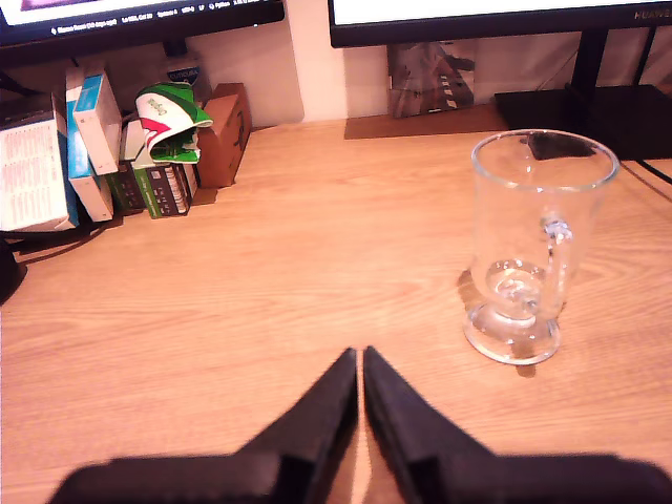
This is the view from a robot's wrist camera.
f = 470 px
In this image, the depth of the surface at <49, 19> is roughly 0.397m.
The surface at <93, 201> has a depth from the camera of 0.398m.
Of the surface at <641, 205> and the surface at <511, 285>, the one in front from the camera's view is the surface at <511, 285>.
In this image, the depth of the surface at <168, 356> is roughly 0.293m.
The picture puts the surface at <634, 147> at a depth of 0.457m.
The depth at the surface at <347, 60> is 0.548m.
